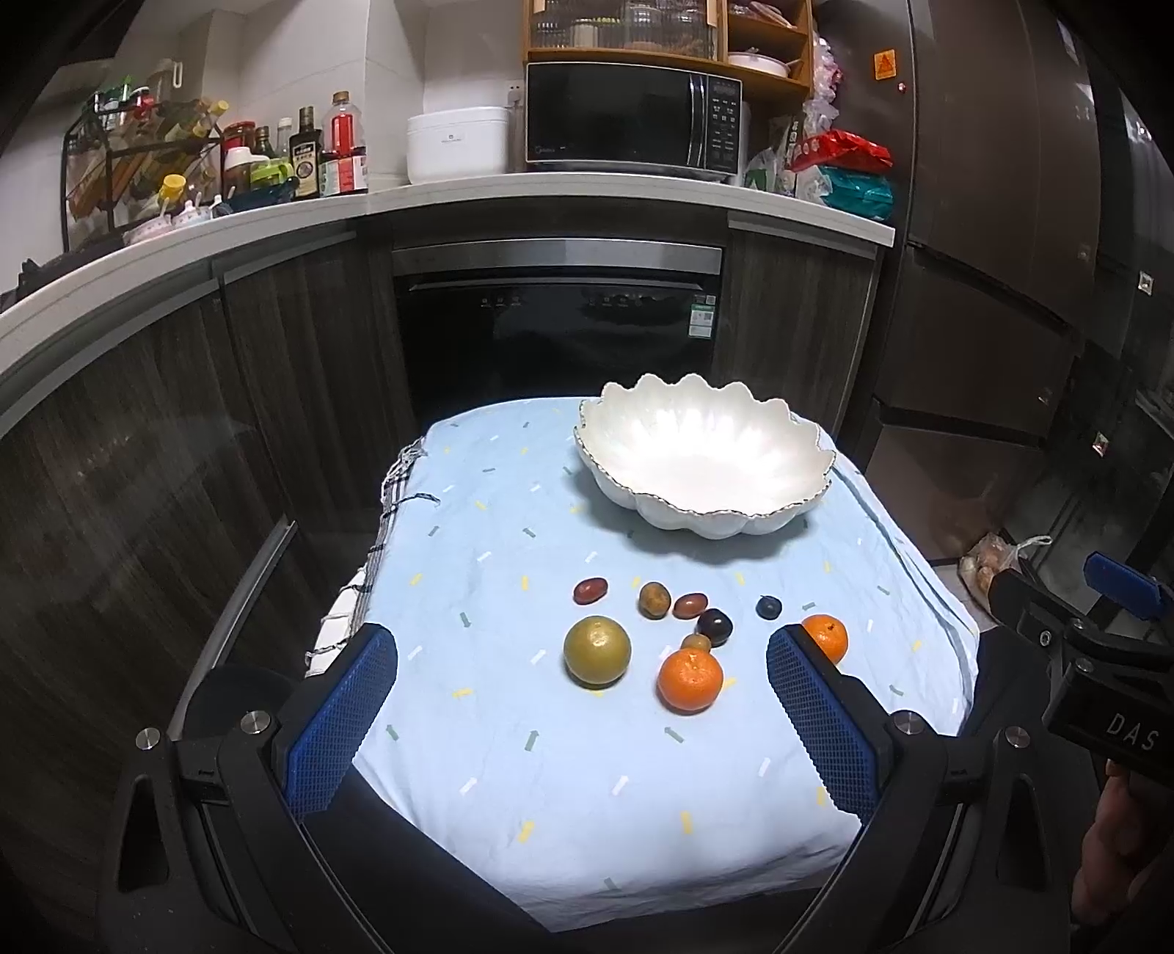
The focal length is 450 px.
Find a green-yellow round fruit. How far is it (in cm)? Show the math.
Position in the image: (596, 650)
Edge pixels: (563, 653), (631, 653)
Size in pixels = 631 - 563 = 68 px
Physical size ≈ 4.7 cm
Depth = focal length · physical size / size in pixels = 450 · 4.7 / 68 = 31.1 cm
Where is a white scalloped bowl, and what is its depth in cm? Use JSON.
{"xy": [703, 461], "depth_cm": 52.9}
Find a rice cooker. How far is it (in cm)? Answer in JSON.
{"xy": [457, 145], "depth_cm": 71.0}
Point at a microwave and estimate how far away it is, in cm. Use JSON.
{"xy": [635, 118], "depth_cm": 65.2}
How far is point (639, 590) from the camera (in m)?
0.38
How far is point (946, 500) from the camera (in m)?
0.85
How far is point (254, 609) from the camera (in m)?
0.43
